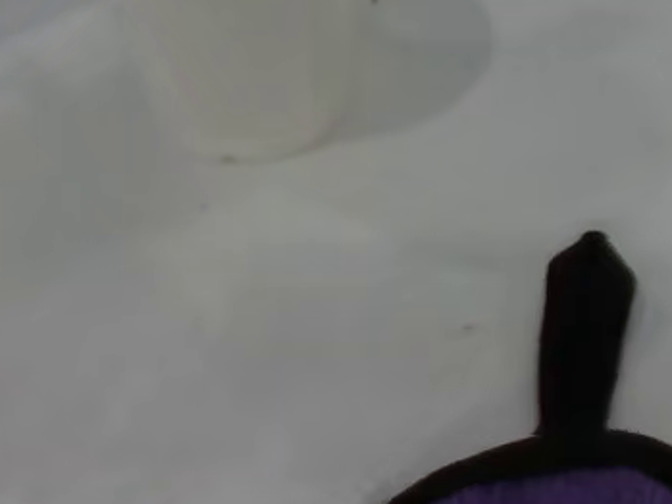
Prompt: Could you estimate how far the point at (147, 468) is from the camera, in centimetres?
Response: Close to 27.5 centimetres.

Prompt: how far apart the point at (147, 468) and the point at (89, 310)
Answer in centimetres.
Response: Approximately 5.0 centimetres.

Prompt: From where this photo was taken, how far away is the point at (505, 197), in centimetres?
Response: Close to 31.6 centimetres.

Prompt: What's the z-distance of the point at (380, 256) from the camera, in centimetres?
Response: 30.7 centimetres from the camera.

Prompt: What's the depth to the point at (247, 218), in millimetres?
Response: 318 millimetres, roughly.

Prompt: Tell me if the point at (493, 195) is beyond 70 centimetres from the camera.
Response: No.

